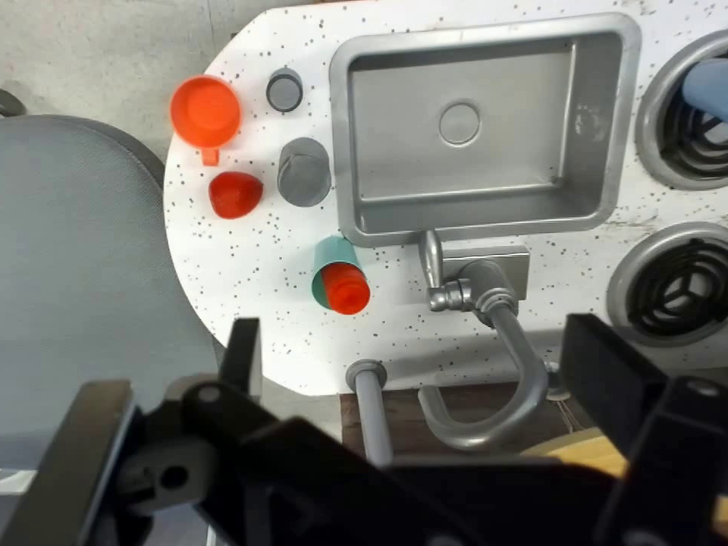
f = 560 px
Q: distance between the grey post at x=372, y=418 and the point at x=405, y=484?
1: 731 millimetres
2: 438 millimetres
2
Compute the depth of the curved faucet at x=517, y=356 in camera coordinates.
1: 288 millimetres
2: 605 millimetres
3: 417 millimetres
3
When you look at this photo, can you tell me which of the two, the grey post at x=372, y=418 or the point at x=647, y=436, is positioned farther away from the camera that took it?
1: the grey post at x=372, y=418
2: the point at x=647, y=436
1
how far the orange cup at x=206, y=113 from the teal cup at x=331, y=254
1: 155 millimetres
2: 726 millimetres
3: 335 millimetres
1
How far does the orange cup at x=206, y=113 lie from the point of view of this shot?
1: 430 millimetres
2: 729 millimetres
1
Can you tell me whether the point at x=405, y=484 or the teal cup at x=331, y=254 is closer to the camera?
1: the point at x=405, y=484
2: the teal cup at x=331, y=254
1
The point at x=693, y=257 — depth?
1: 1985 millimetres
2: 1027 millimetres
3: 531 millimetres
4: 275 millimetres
3
